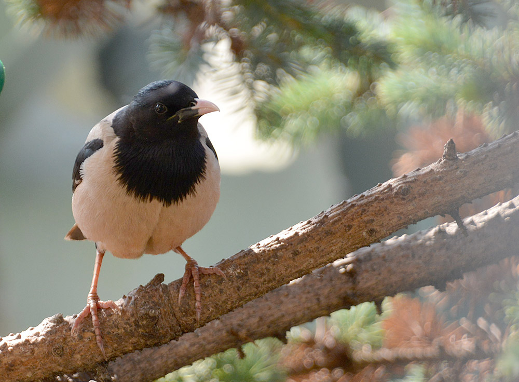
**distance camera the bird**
I'd estimate 384mm.

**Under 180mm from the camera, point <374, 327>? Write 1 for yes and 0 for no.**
0

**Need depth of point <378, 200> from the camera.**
Roughly 353mm.

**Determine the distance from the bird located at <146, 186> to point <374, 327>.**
Approximately 150mm.

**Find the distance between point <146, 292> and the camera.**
374mm or so.

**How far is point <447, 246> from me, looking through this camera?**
382mm from the camera.

